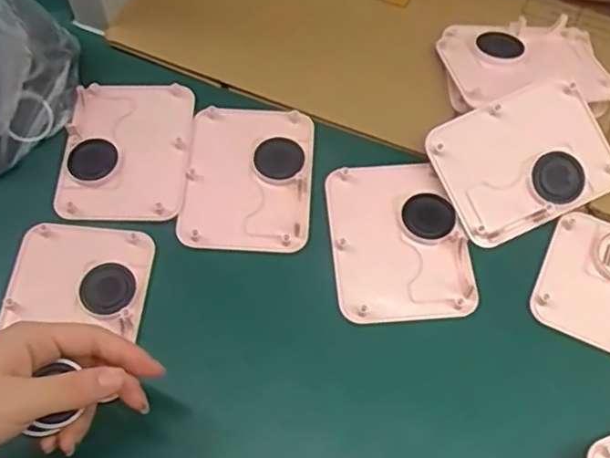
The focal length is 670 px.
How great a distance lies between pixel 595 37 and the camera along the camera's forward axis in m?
0.591

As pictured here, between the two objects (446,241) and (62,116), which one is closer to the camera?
(446,241)

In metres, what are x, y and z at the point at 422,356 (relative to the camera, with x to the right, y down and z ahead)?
(0.081, 0.087, 0.462)

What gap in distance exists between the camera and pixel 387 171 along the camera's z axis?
52.0 cm

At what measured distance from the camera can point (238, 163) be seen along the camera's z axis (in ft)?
1.717

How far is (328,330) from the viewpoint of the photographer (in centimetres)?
46.6

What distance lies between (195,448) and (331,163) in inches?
9.13

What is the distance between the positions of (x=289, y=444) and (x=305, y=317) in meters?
0.085

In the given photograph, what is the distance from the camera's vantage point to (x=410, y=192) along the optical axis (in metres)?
0.508

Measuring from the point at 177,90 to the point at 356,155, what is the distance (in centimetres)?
15.8

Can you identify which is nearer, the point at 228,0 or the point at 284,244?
the point at 284,244

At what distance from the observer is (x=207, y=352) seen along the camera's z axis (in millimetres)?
460

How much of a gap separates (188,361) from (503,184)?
0.261 m

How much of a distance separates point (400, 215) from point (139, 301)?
200 millimetres

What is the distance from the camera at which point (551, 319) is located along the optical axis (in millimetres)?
469

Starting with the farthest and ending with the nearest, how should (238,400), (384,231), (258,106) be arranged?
1. (258,106)
2. (384,231)
3. (238,400)

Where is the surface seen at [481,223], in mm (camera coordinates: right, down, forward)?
(129, -4, 494)

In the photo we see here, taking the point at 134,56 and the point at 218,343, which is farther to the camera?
the point at 134,56

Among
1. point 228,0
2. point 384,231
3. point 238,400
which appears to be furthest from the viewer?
point 228,0

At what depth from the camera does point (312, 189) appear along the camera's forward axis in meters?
0.508

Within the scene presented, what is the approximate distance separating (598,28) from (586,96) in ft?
0.333

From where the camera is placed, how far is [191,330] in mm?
465

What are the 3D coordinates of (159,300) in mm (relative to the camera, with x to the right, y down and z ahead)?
(-103, 51, 472)
